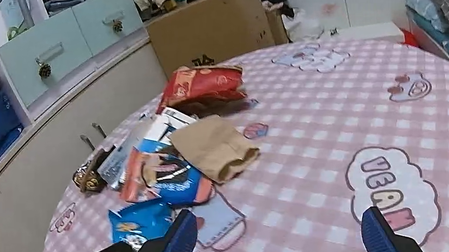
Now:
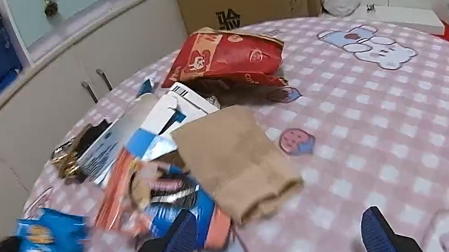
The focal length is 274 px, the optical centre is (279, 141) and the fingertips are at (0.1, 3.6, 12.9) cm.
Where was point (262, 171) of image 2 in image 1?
[230, 146]
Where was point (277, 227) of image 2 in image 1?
[244, 180]
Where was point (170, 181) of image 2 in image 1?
[169, 165]
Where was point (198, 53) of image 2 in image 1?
[179, 85]
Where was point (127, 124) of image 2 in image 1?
[133, 140]
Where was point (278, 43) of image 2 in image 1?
[238, 70]
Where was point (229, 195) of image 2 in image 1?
[209, 163]
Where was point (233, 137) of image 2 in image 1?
[210, 131]
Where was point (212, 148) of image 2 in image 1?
[196, 139]
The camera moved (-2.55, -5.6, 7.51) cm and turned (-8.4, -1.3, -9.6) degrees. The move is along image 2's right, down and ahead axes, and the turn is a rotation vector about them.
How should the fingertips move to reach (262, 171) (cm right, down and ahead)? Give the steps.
In image 1: (230, 146)
Lens distortion: small
Corrected for the turn = (230, 146) rotated by (8.4, 1.3, 9.6) degrees = (239, 98)
Disparity in y = 98 - 171 = -73 px
Pixels from centre = 98 - 141 = -43 px
Depth = (focal length * move down - pixels from centre * move ahead) / disparity = (274 * (-5.6) - (-43) * 7.51) / (-73) = (-1534.4 - (-322.93)) / (-73) = -1211.47 / (-73) = 16.6 cm
Right of the camera = (x - centre x) * depth / focal length = (262 - 279) * 16.6 / 274 = -1.0 cm
Down from the camera = (y - centre y) * depth / focal length = (171 - 141) * 16.6 / 274 = 1.8 cm
From the fingertips = (right, down, depth) - fingertips = (-1.0, 1.8, 16.6) - (0.1, 3.6, 12.9) = (-1.1, -1.8, 3.7) cm
Between the fingers? no
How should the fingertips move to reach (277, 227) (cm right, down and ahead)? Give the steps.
In image 1: (244, 180)
Lens distortion: small
Corrected for the turn = (244, 180) rotated by (8.4, 1.3, 9.6) degrees = (248, 134)
Disparity in y = 134 - 227 = -93 px
Pixels from centre = 134 - 141 = -7 px
Depth = (focal length * move down - pixels from centre * move ahead) / disparity = (274 * (-5.6) - (-7) * 7.51) / (-93) = (-1534.4 - (-52.57)) / (-93) = -1481.83 / (-93) = 15.9 cm
Right of the camera ≈ -0.1 cm
Down from the camera ≈ 5.2 cm
From the fingertips = (right, down, depth) - fingertips = (-0.1, 5.2, 15.9) - (0.1, 3.6, 12.9) = (-0.2, 1.6, 3.0) cm
Between the fingers? no
